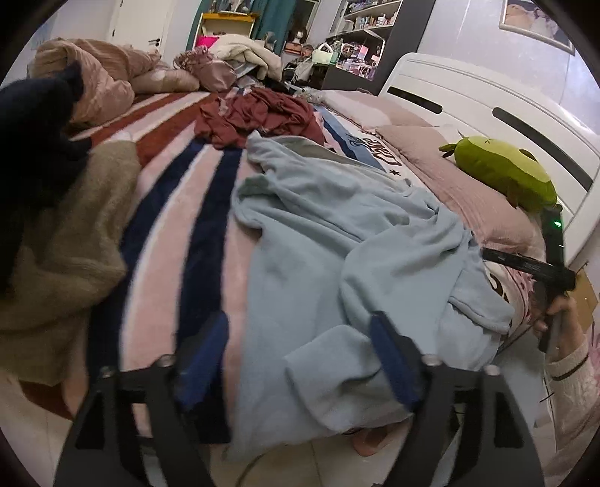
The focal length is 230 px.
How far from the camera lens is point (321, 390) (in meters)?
0.124

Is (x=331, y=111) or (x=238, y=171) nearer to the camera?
(x=238, y=171)

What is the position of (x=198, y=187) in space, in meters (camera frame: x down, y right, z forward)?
(-0.081, -0.122, 0.255)

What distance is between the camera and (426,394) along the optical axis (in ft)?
0.176

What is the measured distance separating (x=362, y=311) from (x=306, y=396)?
0.073m

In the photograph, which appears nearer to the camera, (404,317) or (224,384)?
(224,384)

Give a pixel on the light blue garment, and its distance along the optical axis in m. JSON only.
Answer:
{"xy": [338, 240], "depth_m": 0.220}

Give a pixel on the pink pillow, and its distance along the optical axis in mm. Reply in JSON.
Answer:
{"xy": [461, 191], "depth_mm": 431}

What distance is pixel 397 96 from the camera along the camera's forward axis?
1.130 metres

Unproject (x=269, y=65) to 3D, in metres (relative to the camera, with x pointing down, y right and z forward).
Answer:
(-1.536, -0.238, 1.399)

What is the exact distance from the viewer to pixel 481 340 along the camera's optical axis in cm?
20.6

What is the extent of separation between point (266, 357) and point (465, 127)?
1.165 metres

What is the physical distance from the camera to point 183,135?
37.0cm

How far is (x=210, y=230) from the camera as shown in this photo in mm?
208

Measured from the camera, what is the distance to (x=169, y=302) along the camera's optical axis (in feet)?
0.475

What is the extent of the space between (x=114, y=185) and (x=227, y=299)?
0.159 metres

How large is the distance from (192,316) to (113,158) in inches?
7.70

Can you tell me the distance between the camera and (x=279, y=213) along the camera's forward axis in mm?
233

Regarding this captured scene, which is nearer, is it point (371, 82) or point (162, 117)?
point (162, 117)
